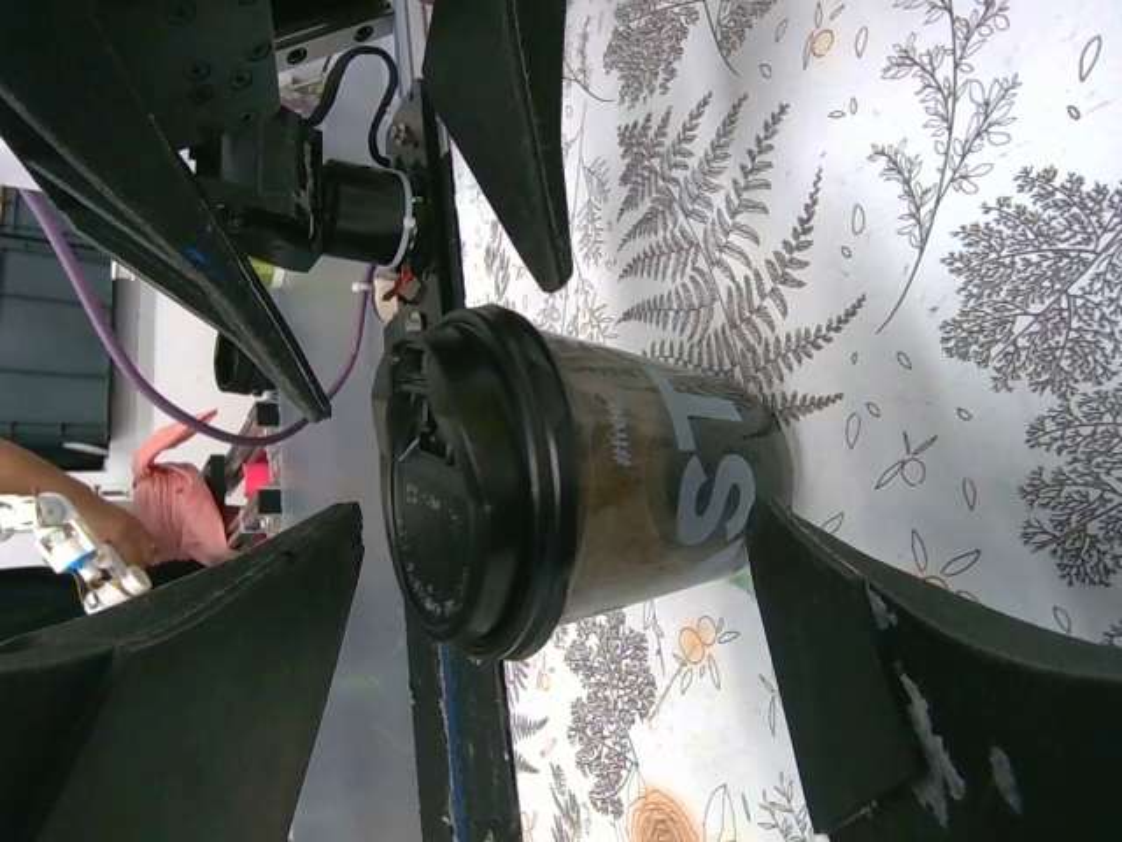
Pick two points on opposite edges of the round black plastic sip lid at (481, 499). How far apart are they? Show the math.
Real size ≈ 8.1 cm
Edge pixels: (465, 310), (496, 656)
Size in pixels = √((496 − 465)² + (656 − 310)²) = 347 px
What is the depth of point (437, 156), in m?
0.45
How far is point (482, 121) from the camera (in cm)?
17.7
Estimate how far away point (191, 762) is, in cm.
8.1
